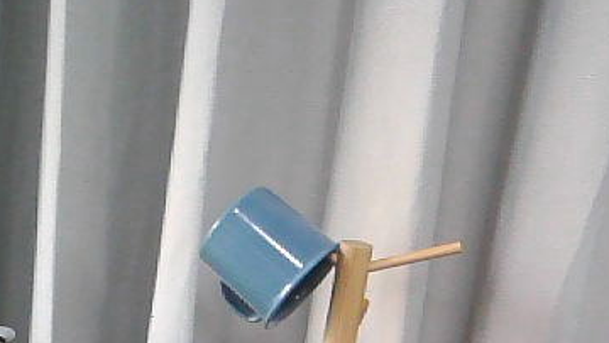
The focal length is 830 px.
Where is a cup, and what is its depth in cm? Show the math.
Location: (268, 255)
Edges: (216, 221), (306, 293)
Size in pixels = √((306 - 216)² + (293 - 221)²) = 115 px
Actual size ≈ 7.4 cm
Distance = focal length · actual size / size in pixels = 830 · 7.4 / 115 = 53.4 cm
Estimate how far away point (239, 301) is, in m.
0.58
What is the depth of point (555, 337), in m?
0.64
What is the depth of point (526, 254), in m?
0.64
